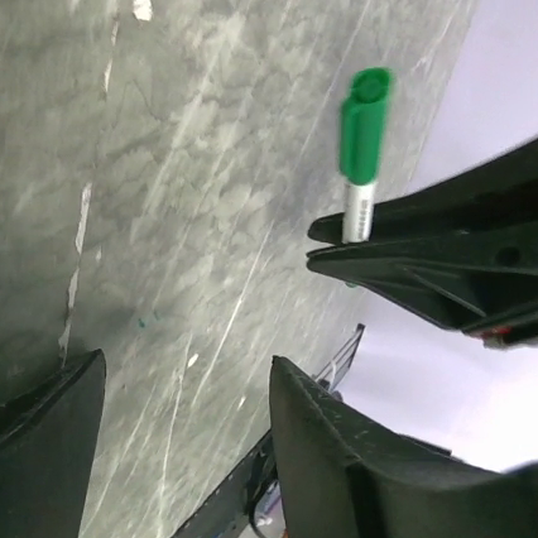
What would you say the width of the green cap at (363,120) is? roughly 12mm
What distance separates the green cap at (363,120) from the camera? roughly 137mm
